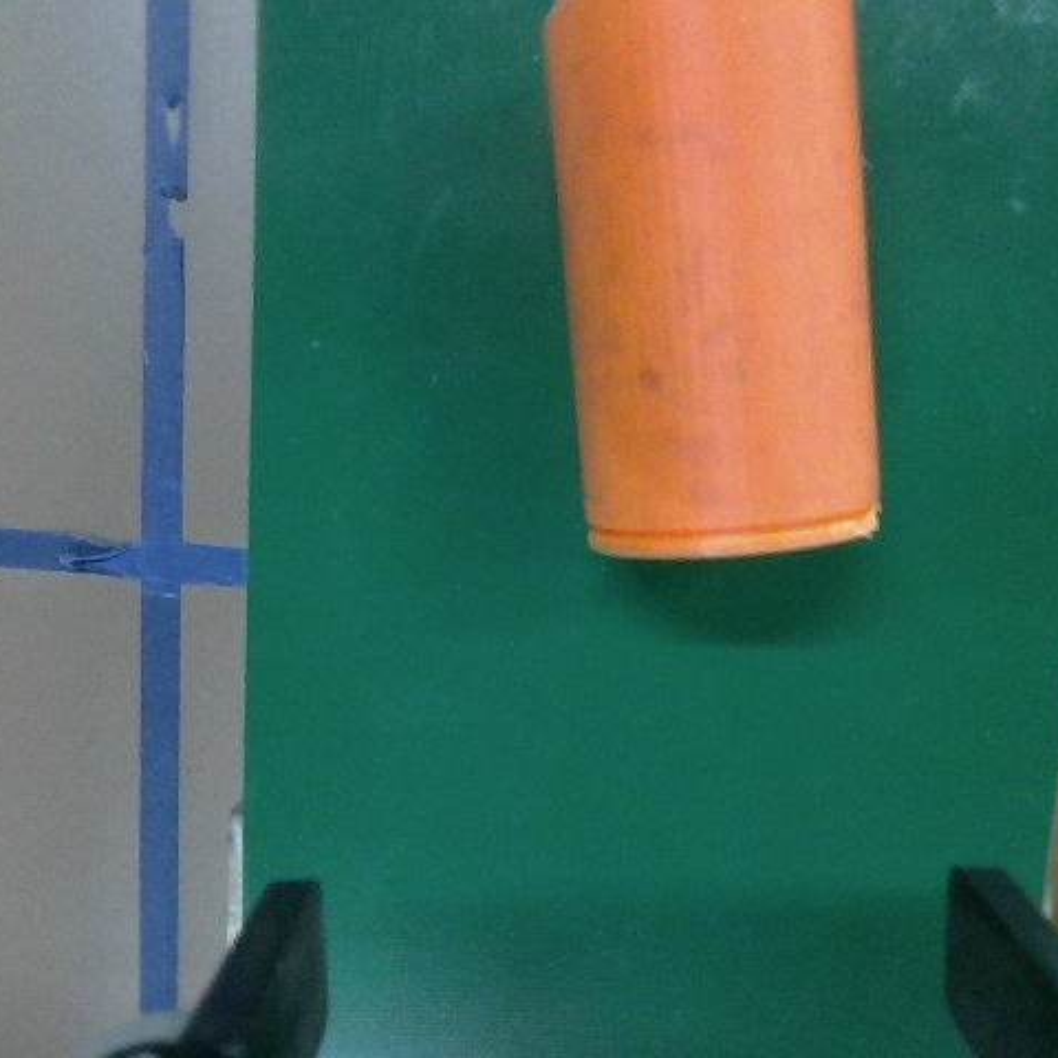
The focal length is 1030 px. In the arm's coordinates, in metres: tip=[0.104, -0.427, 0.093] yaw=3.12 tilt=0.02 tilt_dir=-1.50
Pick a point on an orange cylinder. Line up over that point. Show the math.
Orange cylinder: at (708, 142)
Going straight down, the gripper lands at: (618, 829)
Offset right in the picture ≈ 0.011 m
Offset up in the picture ≈ 0.110 m
Picture right, in the arm's axes = (cos(yaw), sin(yaw)) = (cos(3.12), sin(3.12)) = (-1.000, 0.022)
Picture up, in the arm's axes = (-sin(yaw), cos(yaw)) = (-0.022, -1.000)
Move = offset right × picture right + offset up × picture up = 0.011 × (-1.000, 0.022) + 0.110 × (-0.022, -1.000) = (-0.013, -0.110) m
New position = tip + move = (0.104, -0.427) + (-0.013, -0.110) = (0.091, -0.537) m
Length of the move = √((-0.013)² + (-0.110)²) = 0.111 m
Lined up already (within 0.02 m)? 0.111 ≥ 0.02, so no
